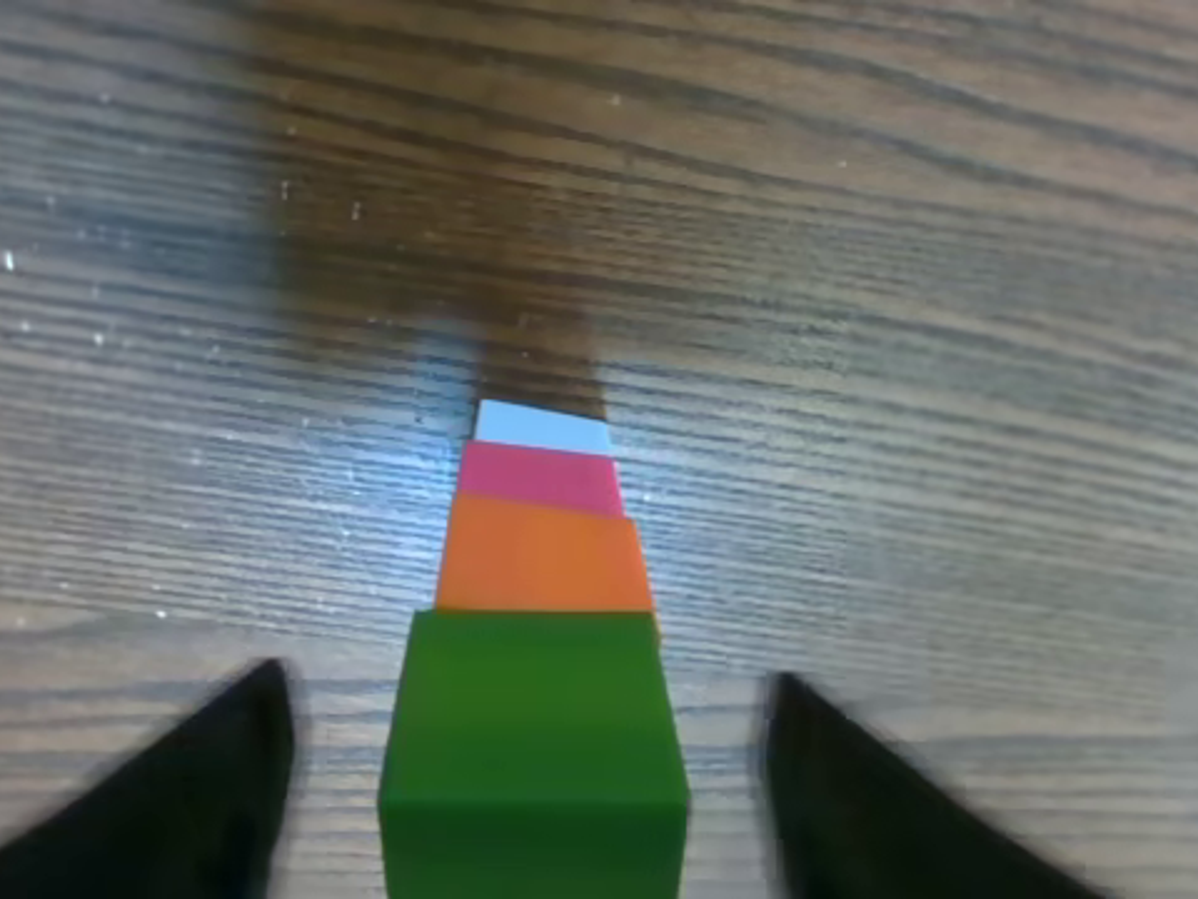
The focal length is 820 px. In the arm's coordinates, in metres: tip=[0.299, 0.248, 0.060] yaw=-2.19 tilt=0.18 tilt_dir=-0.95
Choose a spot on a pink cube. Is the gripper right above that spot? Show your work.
Pink cube: pixel (545, 475)
Spot straight below the gripper: (531, 699)
Error right in the picture ≈ 0.002 m
Error up in the picture ≈ 0.009 m
Picture right, in the arm's axes = (cos(yaw), sin(yaw)) = (cos(-2.19), sin(-2.19)) = (-0.580, -0.814)
Picture up, in the arm's axes = (-sin(yaw), cos(yaw)) = (0.814, -0.580)
Move = error right × picture right + error up × picture up = 0.002 × (-0.580, -0.814) + 0.009 × (0.814, -0.580) = (0.006, -0.007) m
New position = tip + move = (0.299, 0.248) + (0.006, -0.007) = (0.305, 0.241) m
Distance to move = √(0.006² + (-0.007)²) = 0.009 m
Lined up (within 0.02 m)? 0.009 < 0.02, so yes
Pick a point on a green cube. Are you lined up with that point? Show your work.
Green cube: pixel (532, 735)
Spot straight below the gripper: (531, 699)
Error right in the picture ≈ 0.001 m
Error up in the picture ≈ 0.011 m (measured in the arm's xy plane; from this camera angle, the point appears below the landing spot)
Picture right, in the arm's axes = (cos(yaw), sin(yaw)) = (cos(-2.19), sin(-2.19)) = (-0.580, -0.814)
Picture up, in the arm's axes = (-sin(yaw), cos(yaw)) = (0.814, -0.580)
Move = error right × picture right + error up × picture up = 0.001 × (-0.580, -0.814) + 0.011 × (0.814, -0.580) = (0.008, -0.007) m
New position = tip + move = (0.299, 0.248) + (0.008, -0.007) = (0.307, 0.241) m
Distance to move = √(0.008² + (-0.007)²) = 0.011 m
Lined up (within 0.02 m)? 0.011 < 0.02, so yes
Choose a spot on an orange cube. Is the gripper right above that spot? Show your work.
Orange cube: pixel (545, 555)
Spot straight below the gripper: (531, 699)
Error right in the picture ≈ 0.002 m
Error up in the picture ≈ 0.010 m
Picture right, in the arm's axes = (cos(yaw), sin(yaw)) = (cos(-2.19), sin(-2.19)) = (-0.580, -0.814)
Picture up, in the arm's axes = (-sin(yaw), cos(yaw)) = (0.814, -0.580)
Move = error right × picture right + error up × picture up = 0.002 × (-0.580, -0.814) + 0.010 × (0.814, -0.580) = (0.007, -0.007) m
New position = tip + move = (0.299, 0.248) + (0.007, -0.007) = (0.306, 0.241) m
Distance to move = √(0.007² + (-0.007)²) = 0.010 m
Lined up (within 0.02 m)? 0.010 < 0.02, so yes
